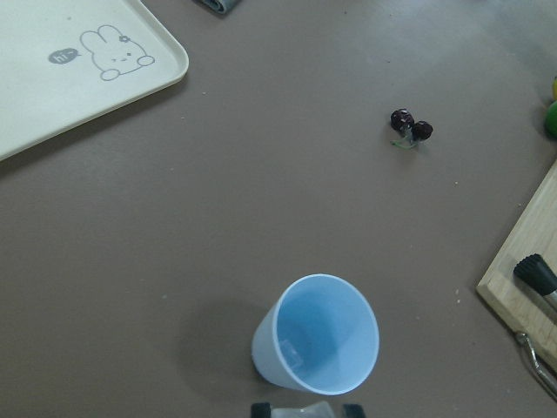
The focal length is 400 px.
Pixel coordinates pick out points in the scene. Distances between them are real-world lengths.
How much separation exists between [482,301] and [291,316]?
0.747ft

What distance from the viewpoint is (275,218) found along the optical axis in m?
0.390

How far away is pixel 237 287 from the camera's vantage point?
1.136 ft

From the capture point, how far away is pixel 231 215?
37.4 centimetres

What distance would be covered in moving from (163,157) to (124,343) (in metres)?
0.168

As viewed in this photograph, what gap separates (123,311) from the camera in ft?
1.009

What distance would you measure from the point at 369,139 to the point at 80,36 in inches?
12.89

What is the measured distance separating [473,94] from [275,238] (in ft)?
1.363

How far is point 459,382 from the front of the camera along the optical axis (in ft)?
1.244

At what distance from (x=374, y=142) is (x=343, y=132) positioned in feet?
0.137

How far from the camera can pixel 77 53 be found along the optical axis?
392 mm

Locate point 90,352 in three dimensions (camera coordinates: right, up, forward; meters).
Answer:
(-0.135, -0.100, 0.288)

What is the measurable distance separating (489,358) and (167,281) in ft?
1.059

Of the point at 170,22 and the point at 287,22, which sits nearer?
the point at 170,22

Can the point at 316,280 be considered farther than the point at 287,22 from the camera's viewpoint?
No

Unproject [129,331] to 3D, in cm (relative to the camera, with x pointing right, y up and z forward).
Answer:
(-11.2, -9.0, 30.3)

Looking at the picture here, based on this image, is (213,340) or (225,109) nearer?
(213,340)

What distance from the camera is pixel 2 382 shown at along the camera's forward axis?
26.3 cm

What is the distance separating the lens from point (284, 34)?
51.1 centimetres

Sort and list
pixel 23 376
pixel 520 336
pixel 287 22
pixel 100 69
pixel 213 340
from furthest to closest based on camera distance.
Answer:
pixel 287 22, pixel 520 336, pixel 100 69, pixel 213 340, pixel 23 376

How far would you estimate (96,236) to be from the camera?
0.325 metres

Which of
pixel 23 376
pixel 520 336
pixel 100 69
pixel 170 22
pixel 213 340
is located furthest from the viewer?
pixel 170 22

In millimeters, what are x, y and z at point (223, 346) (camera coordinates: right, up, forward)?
(-44, -107, 322)
